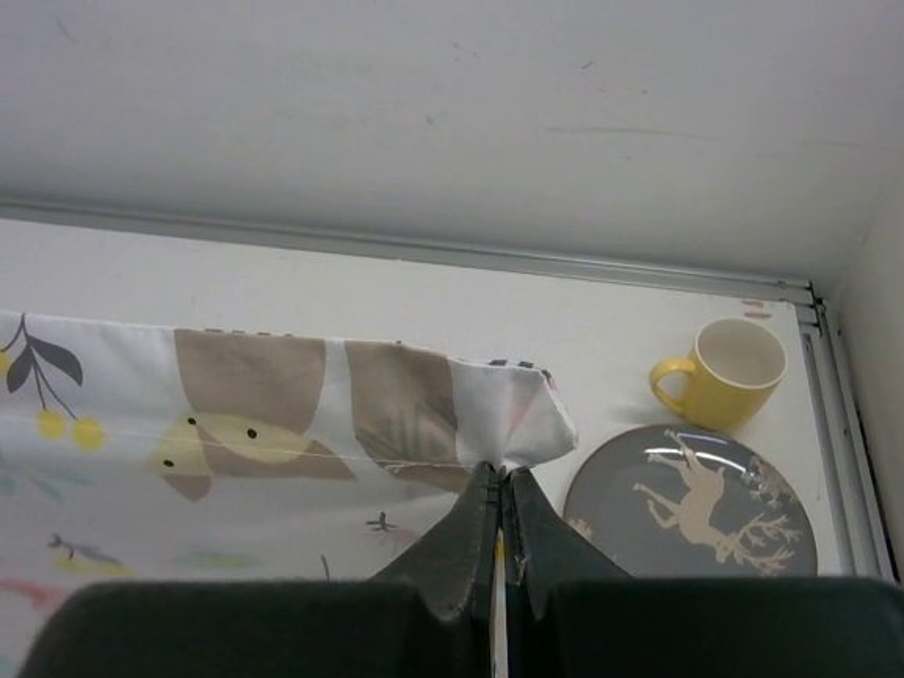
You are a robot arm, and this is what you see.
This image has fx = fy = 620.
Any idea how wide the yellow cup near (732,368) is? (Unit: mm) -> 109 mm
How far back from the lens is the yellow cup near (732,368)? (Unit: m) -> 0.570 m
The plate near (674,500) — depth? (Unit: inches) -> 21.4 in
